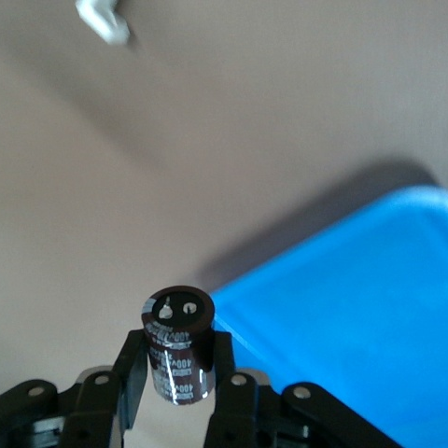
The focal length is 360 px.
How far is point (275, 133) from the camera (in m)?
0.266
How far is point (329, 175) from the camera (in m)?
0.276
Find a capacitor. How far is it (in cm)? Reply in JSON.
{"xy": [177, 343], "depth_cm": 13.5}
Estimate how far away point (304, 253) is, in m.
0.279
